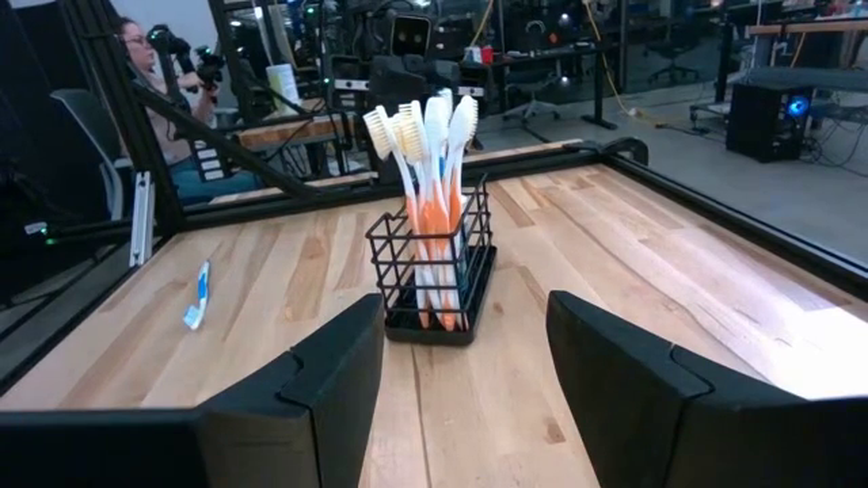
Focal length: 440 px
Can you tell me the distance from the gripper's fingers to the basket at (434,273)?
23.4 centimetres
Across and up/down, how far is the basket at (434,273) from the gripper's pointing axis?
0.8 centimetres left, then 9.0 centimetres down
